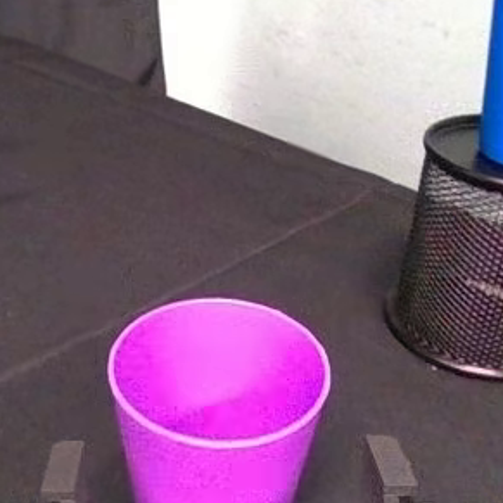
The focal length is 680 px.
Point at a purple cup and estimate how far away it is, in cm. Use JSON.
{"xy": [220, 379], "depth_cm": 22.9}
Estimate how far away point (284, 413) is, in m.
0.219
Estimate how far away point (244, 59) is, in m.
0.957
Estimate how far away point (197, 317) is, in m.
0.217
